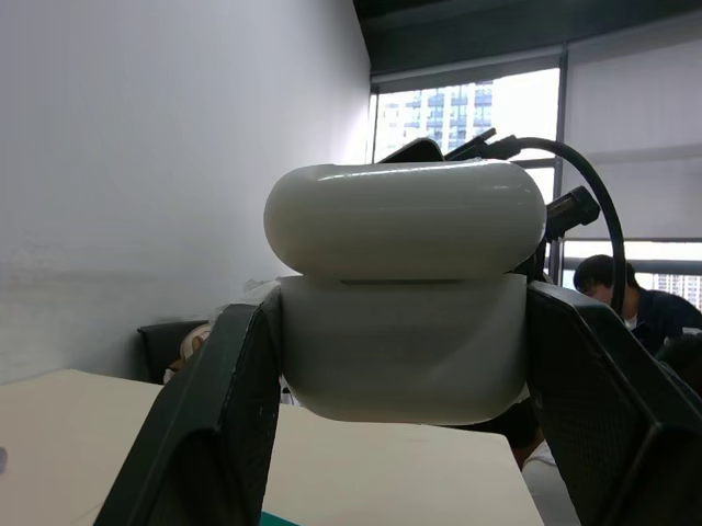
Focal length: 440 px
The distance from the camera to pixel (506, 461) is 0.553 metres.
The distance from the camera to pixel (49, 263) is 0.875 metres.
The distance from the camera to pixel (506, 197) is 0.079 metres.
